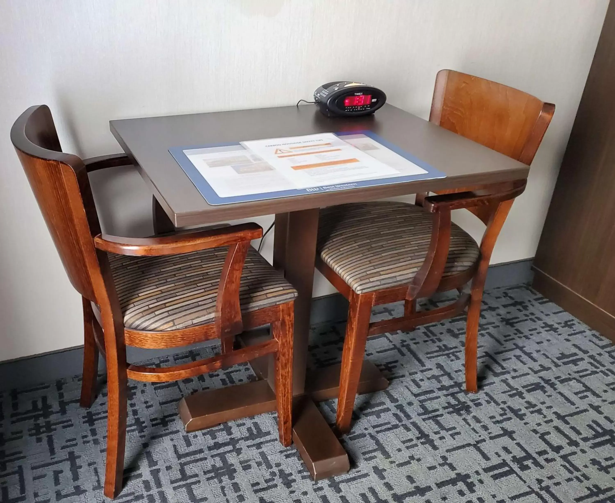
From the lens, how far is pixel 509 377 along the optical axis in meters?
1.92

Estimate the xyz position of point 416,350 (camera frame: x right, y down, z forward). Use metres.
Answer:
(0.38, 0.35, 2.02)

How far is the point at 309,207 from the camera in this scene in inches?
44.9

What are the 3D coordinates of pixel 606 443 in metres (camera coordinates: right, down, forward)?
(0.86, 0.56, 1.67)

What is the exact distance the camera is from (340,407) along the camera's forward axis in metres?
1.61

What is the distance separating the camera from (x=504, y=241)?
2383 millimetres

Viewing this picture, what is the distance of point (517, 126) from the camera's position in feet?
5.08

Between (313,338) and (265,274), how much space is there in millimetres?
705

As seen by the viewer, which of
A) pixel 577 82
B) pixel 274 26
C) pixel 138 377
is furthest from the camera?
pixel 577 82

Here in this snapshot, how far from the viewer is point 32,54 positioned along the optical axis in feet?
4.54

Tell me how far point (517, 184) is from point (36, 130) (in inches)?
43.6

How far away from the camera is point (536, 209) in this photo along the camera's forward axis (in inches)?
92.9

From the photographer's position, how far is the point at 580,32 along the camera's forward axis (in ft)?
6.64

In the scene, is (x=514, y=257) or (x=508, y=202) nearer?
(x=508, y=202)

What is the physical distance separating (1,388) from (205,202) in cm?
111

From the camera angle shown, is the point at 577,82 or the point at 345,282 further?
the point at 577,82

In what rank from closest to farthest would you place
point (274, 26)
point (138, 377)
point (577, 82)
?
point (138, 377)
point (274, 26)
point (577, 82)

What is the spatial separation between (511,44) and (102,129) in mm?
1355

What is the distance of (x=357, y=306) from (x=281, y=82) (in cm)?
69

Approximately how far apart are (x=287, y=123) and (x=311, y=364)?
2.66ft

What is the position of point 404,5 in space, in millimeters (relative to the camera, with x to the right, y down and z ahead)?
(291, -736, 1728)

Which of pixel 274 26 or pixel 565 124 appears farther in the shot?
pixel 565 124

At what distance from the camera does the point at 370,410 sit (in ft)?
5.70
